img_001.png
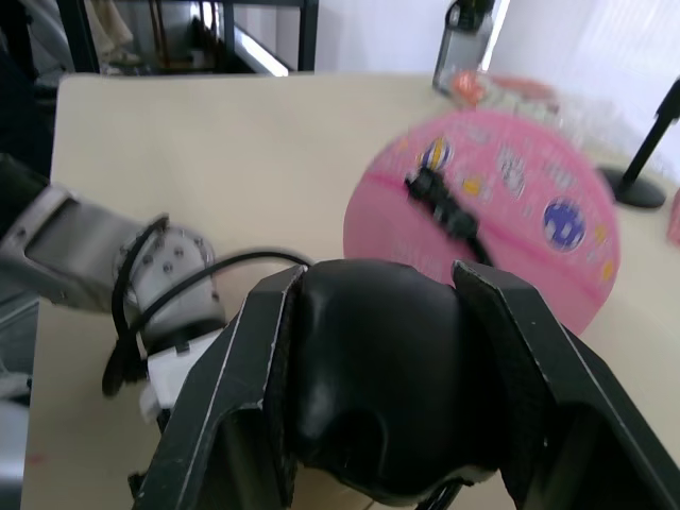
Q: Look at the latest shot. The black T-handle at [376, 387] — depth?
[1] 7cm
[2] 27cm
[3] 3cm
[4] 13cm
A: [1]
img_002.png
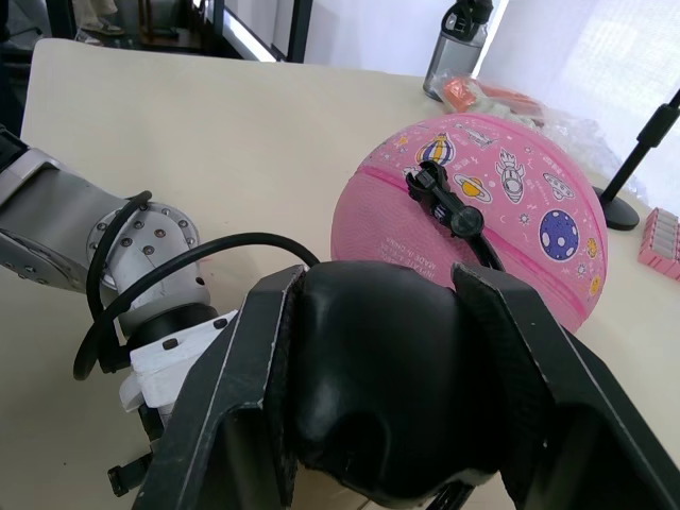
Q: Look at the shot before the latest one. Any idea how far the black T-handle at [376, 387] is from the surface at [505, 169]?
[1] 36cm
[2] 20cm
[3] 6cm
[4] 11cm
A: [2]
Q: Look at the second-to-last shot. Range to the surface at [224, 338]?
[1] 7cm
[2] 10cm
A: [1]
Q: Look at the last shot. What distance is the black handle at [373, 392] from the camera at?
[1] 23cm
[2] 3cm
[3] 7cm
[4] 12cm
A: [3]
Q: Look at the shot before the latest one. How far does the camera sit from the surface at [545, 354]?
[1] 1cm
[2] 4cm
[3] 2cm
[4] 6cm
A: [4]
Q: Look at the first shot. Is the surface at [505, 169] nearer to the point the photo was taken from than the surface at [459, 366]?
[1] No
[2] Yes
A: [1]
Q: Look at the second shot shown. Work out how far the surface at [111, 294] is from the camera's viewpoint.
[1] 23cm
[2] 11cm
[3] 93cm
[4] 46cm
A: [1]
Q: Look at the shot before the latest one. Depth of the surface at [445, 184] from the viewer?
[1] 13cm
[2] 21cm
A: [2]
